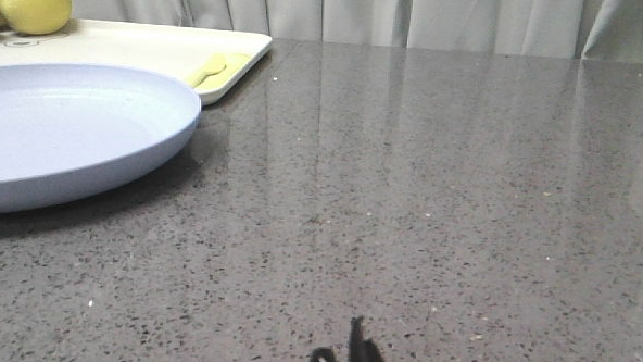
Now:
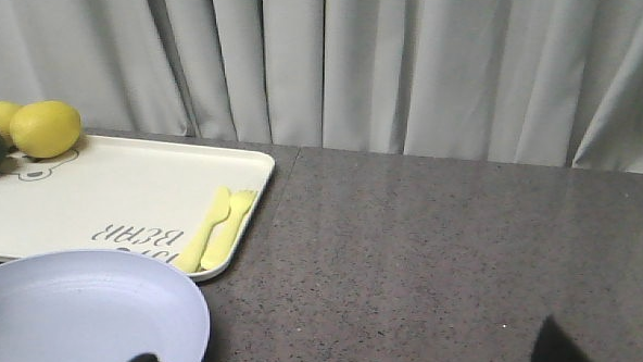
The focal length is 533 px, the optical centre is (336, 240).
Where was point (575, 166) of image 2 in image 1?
[584, 58]
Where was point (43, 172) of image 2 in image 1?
[31, 42]
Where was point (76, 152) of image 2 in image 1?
[66, 33]
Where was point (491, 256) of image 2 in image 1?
[502, 104]
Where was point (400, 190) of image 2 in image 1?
[404, 67]
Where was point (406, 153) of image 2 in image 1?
[410, 46]
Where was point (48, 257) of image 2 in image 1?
[29, 67]
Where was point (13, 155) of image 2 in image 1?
[2, 33]
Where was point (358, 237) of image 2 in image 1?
[362, 90]
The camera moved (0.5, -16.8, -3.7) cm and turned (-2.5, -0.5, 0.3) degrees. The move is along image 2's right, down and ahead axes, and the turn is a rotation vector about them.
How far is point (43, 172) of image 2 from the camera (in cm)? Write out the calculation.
Same point in image 1: (31, 42)
Lens distortion: small
With the camera's turn undone = (31, 42) rotated by (2.5, 0.5, -0.3) degrees = (31, 18)
Disparity in y = 18 − 172 = -154 px
Pixels from centre = 18 − 240 = -222 px
Depth = (focal length × move down − pixels from centre × move ahead) / disparity = (533 × (-16.8) − (-222) × (-3.7)) / (-154) = (-8954.4 − 821.4) / (-154) = -9775.8 / (-154) = 63.5 cm
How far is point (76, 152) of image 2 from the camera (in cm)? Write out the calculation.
Same point in image 1: (66, 33)
Lens distortion: small
With the camera's turn undone = (66, 33) rotated by (2.5, 0.5, -0.3) degrees = (66, 8)
Disparity in y = 8 − 152 = -144 px
Pixels from centre = 8 − 240 = -232 px
Depth = (focal length × move down − pixels from centre × move ahead) / disparity = (533 × (-16.8) − (-232) × (-3.7)) / (-144) = (-8954.4 − 858.4) / (-144) = -9812.8 / (-144) = 68.1 cm
